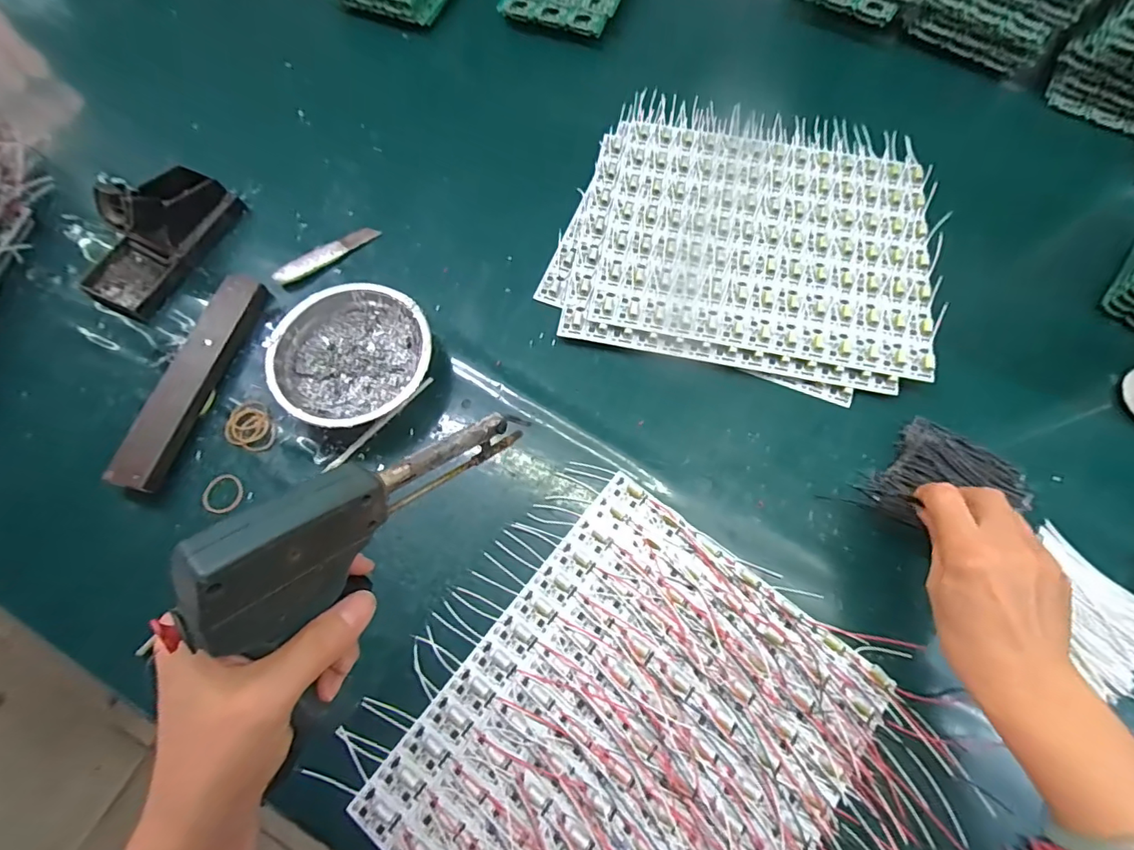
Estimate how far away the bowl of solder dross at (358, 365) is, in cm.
42.6
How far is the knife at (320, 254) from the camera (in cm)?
48.7
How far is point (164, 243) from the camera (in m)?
0.43
